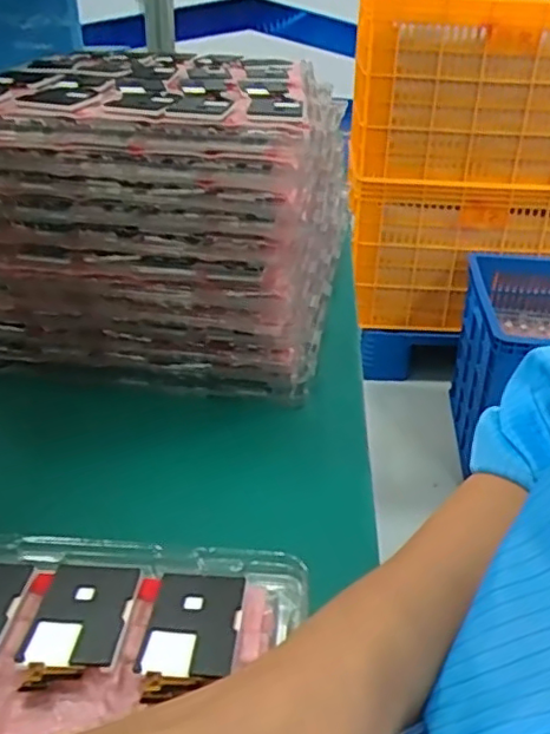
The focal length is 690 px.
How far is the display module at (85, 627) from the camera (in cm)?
26.2
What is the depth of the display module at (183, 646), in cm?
26.1
